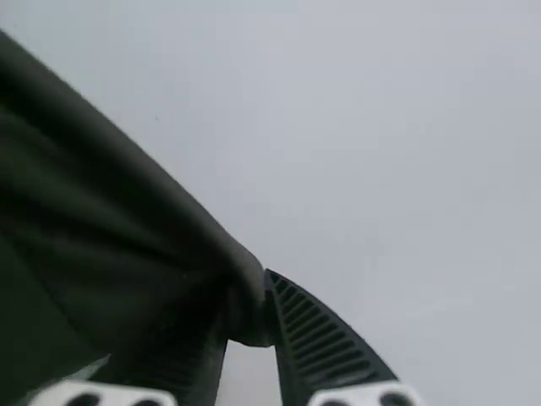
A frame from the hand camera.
(1) Taking 680 millimeters as the threshold, is point x=363, y=137 beyond it from the camera? (Y/N)
Solution: N
(2) Estimate depth: point x=374, y=183. (in millimetres) Leave out the unit.
Solution: 447
(3) What's the camera's distance to point x=339, y=111 in millimetres? Leave out the unit.
Solution: 434
(4) At what distance from the camera does point x=173, y=111 appear in millimetres? Leave out the unit.
Solution: 433
(5) 240 millimeters — is point x=113, y=65 closer than that to the camera? (Y/N)
Solution: N
(6) What's the range from the camera to point x=177, y=137 in millimetres? Leave out the unit.
Solution: 443
(7) How far is point x=232, y=188 from where the picture was taken in millimetres? Leave out the unit.
Solution: 468
(8) Measure how far point x=374, y=183 and point x=173, y=111 are from each other. (in millimetres) Leave out the unit.
Solution: 246
